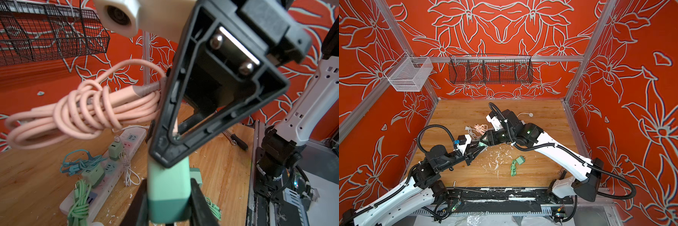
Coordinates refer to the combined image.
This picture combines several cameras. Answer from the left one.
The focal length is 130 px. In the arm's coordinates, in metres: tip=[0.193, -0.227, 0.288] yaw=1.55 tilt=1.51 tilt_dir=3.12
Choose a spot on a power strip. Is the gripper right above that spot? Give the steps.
Power strip: pixel (109, 184)
Where the gripper would land: (168, 186)
Offset right in the picture ≈ -0.142 m
Offset up in the picture ≈ 0.152 m
Picture right, in the arm's axes = (cos(yaw), sin(yaw)) = (cos(1.55), sin(1.55)) = (0.021, 1.000)
Picture up, in the arm's axes = (-sin(yaw), cos(yaw)) = (-1.000, 0.021)
Move = offset right × picture right + offset up × picture up = -0.142 × (0.021, 1.000) + 0.152 × (-1.000, 0.021) = (-0.155, -0.139) m
New position = tip + move = (0.193, -0.227) + (-0.155, -0.139) = (0.038, -0.366) m
Distance to move = √((-0.155)² + (-0.139)²) = 0.208 m
Lined up (within 0.02 m)? 0.208 ≥ 0.02, so no
